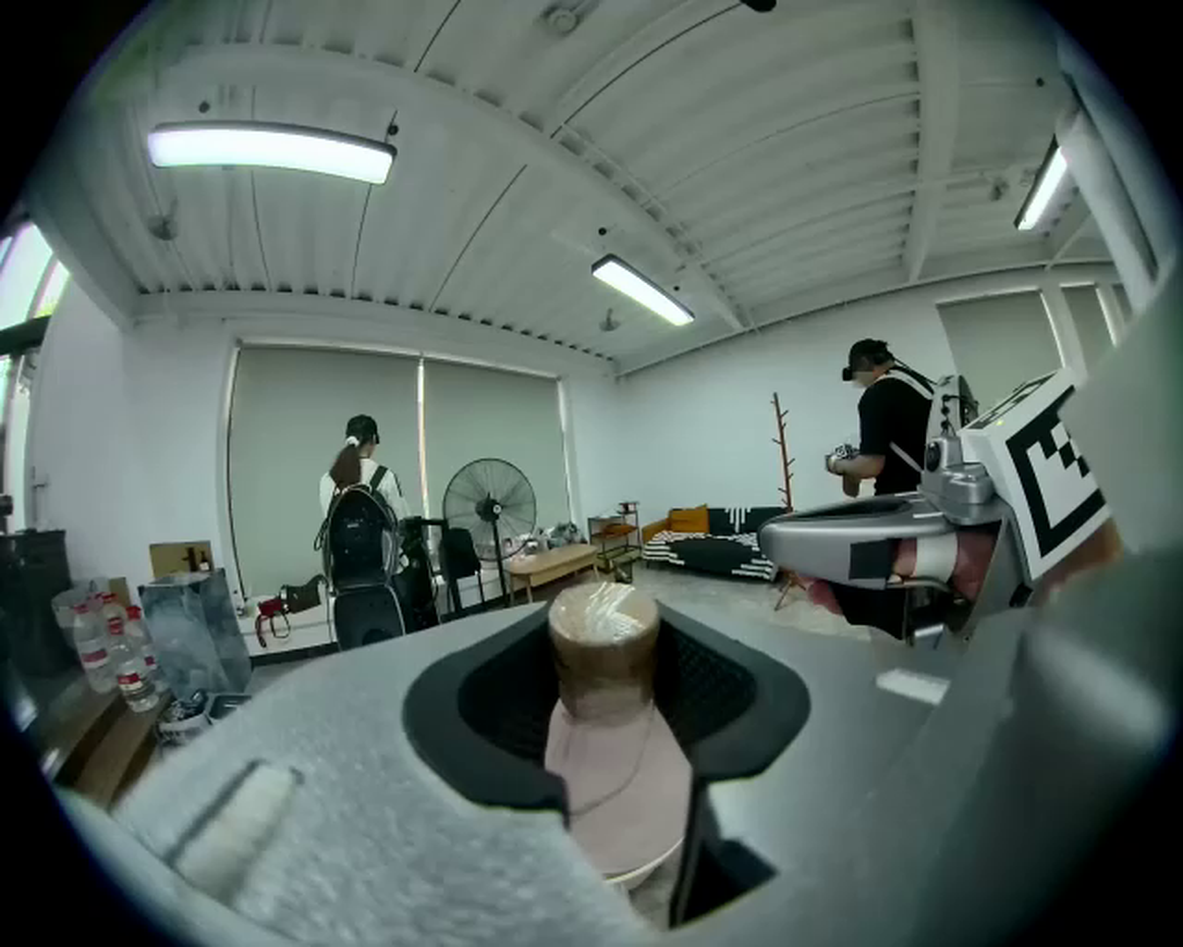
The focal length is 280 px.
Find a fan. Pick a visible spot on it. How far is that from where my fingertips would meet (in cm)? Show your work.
Where the fingertips would meet: at (614, 597), depth ~ 11.0 cm
Fan: at (490, 494), depth ~ 205.8 cm
Forward = object depth - fingertip depth = 205.8 - 11.0 = 194.8 cm
Right of the fingertips ~ -80.7 cm
Down from the fingertips ~ 14.7 cm
Distance = sqrt(forward**2 + right**2 + down**2) = sqrt(194.8**2 + (-80.7)**2 + 14.7**2) = 211.4 cm
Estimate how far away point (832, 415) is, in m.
2.304
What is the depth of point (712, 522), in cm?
323.8
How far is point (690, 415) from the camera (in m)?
3.424
